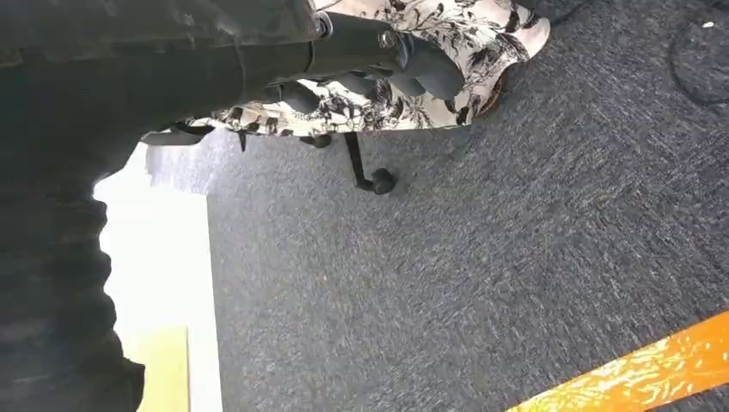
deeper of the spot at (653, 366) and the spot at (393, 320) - The spot at (393, 320).
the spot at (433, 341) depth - 0.592 m.
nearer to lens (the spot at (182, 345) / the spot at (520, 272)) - The spot at (520, 272).
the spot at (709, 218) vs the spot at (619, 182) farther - The spot at (619, 182).
